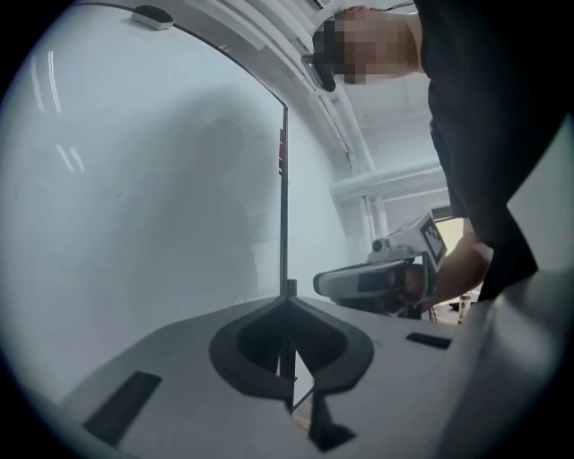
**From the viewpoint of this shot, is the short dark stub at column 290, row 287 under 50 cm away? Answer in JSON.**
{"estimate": true}

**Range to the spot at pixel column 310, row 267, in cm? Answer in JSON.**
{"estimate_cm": 96.6}

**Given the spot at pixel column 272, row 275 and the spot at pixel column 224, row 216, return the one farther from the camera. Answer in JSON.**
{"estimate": "spot at pixel column 272, row 275"}

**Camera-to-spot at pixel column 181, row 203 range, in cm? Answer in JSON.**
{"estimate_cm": 14.2}

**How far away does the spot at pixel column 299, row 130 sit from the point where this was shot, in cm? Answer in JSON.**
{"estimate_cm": 118.8}

